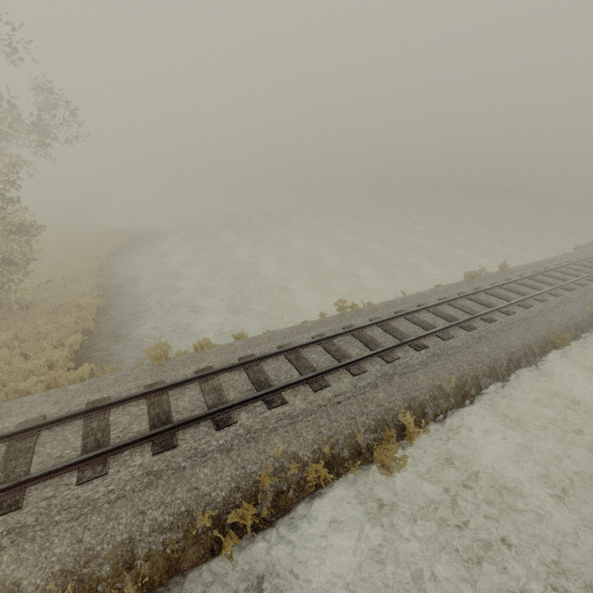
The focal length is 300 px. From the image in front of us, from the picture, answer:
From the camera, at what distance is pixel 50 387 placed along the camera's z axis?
9383 mm

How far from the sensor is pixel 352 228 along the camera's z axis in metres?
33.7

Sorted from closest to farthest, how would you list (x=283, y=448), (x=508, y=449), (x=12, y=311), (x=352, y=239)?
1. (x=283, y=448)
2. (x=508, y=449)
3. (x=12, y=311)
4. (x=352, y=239)

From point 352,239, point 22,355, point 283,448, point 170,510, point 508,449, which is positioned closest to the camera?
point 170,510

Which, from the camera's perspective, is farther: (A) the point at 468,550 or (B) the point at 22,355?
(B) the point at 22,355

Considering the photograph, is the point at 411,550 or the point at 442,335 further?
the point at 442,335

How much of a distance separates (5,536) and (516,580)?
9.33 metres

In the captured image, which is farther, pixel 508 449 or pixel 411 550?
pixel 508 449

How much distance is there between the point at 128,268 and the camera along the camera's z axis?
19812 mm

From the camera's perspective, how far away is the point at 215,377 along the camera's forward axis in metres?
8.87

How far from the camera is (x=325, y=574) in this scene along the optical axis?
18.1 feet

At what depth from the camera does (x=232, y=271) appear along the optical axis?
20.2m

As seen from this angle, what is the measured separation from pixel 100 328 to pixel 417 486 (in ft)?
42.9

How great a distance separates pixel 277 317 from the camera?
14570 millimetres

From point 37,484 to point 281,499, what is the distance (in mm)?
4943

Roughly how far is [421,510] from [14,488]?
8418 millimetres

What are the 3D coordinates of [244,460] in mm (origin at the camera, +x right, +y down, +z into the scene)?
(-1179, 3684, 6680)

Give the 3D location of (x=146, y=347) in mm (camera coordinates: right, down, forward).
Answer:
(-5891, 2024, 11672)

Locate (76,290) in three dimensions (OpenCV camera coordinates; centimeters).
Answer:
(-1110, -30, 1495)

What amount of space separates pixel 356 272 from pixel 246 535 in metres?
17.3

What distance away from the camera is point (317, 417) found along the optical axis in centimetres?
781

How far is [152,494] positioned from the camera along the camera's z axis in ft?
19.6
